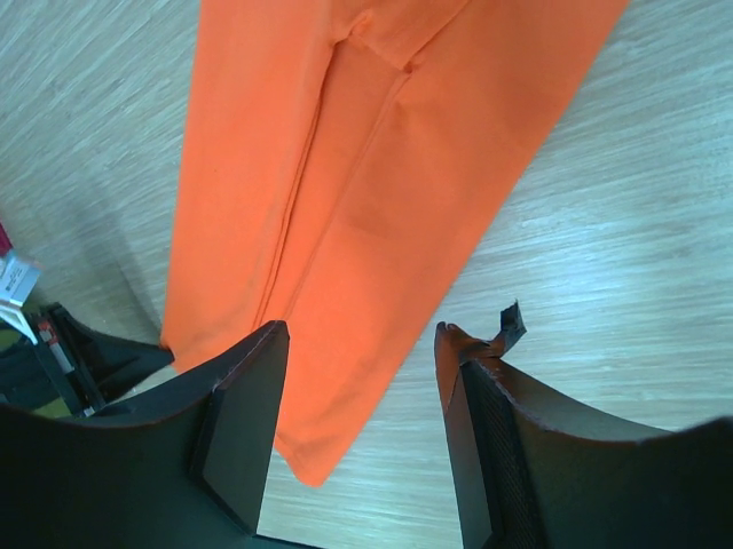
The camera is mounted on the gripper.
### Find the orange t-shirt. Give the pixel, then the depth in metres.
<378, 172>, 0.29 m

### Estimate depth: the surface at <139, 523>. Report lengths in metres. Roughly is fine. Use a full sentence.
From the viewpoint of this photo, the surface at <139, 523> is 0.06 m away.

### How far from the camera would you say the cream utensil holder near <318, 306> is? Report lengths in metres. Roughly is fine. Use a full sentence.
I can't see the cream utensil holder here.

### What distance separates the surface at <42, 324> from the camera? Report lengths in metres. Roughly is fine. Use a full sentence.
As far as I can tell, the surface at <42, 324> is 0.37 m from the camera.

